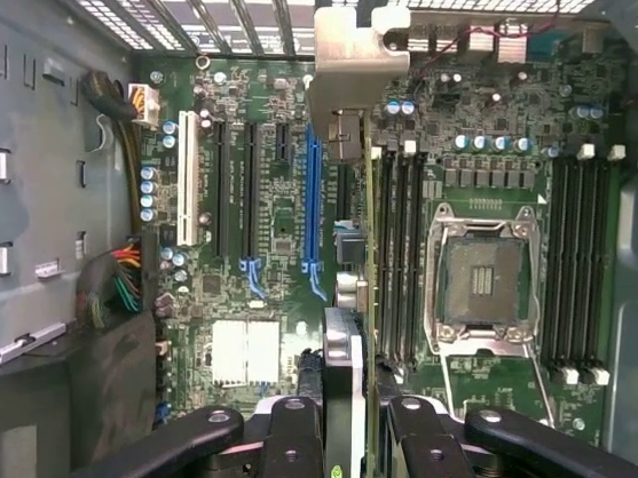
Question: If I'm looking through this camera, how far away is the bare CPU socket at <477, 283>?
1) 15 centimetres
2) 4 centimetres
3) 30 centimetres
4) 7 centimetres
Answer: 3)

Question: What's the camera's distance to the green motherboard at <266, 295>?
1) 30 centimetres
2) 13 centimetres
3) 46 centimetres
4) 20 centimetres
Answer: 1)

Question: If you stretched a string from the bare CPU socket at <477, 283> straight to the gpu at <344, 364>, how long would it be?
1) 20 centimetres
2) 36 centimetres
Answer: 1)

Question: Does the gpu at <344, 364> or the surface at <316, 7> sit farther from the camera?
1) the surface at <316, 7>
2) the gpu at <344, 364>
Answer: 1)

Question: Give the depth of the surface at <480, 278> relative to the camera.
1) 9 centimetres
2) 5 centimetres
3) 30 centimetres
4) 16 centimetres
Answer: 3)

